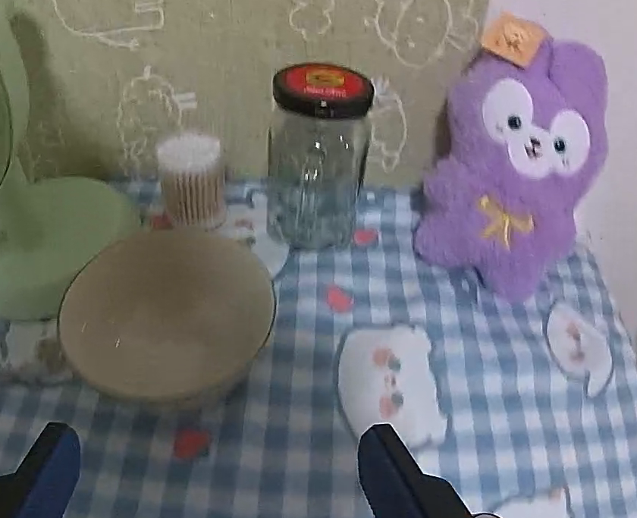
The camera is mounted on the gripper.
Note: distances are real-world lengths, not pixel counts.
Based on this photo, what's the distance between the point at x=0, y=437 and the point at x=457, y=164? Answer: 39.2 cm
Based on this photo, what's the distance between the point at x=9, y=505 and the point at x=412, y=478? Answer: 8.3 cm
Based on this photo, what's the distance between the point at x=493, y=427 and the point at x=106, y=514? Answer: 25.8 cm
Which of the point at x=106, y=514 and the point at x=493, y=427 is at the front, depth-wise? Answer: the point at x=106, y=514
